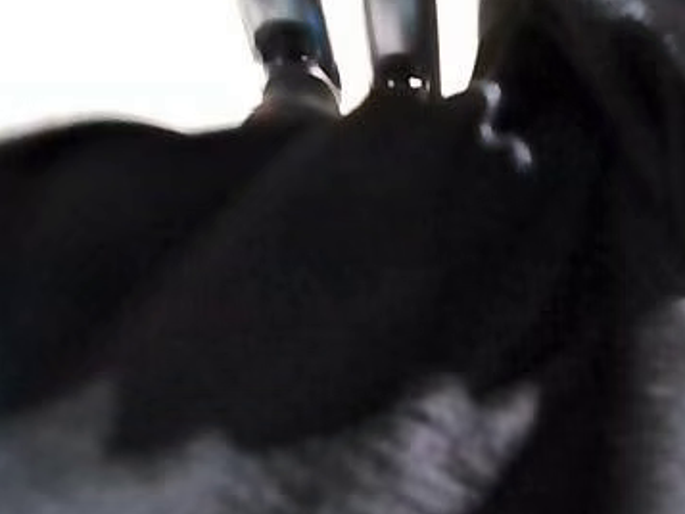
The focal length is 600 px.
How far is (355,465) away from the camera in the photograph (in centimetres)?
6.2

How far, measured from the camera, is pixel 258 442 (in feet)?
0.21

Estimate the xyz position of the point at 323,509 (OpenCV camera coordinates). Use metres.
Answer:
(-0.002, 0.025, 0.060)

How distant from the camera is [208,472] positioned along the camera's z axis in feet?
0.20

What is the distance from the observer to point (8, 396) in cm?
6.7

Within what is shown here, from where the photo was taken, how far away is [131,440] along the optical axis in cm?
6.4

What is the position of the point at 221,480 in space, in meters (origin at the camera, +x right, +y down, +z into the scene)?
(-0.012, 0.022, 0.062)

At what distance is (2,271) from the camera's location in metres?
0.07

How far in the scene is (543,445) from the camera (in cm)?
6.3

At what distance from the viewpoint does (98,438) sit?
0.212 ft

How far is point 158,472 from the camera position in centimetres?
6.3
